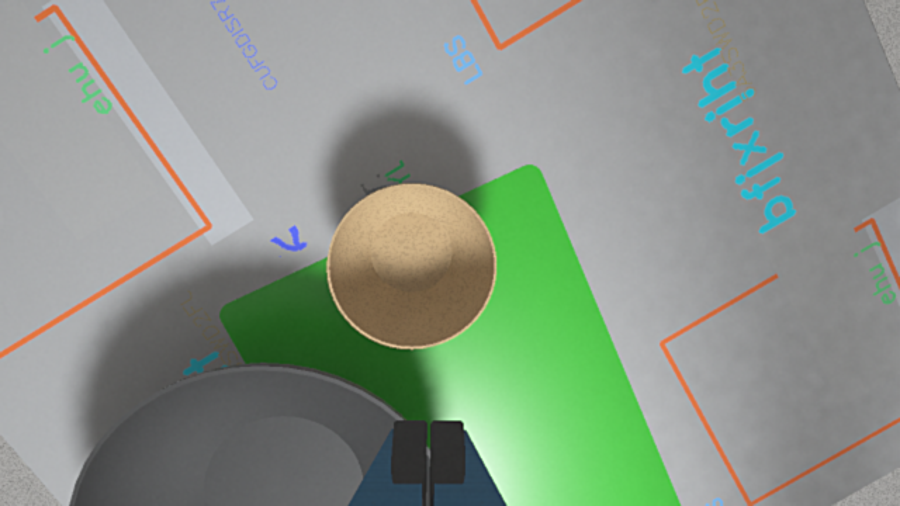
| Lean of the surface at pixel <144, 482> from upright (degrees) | 51 |
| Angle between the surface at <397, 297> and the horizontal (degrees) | 44 |
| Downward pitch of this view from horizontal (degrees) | 77 |
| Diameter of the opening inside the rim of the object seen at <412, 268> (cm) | 8.4 |
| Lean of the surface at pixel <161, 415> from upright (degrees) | 42 |
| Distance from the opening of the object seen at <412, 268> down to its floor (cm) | 4.0 |
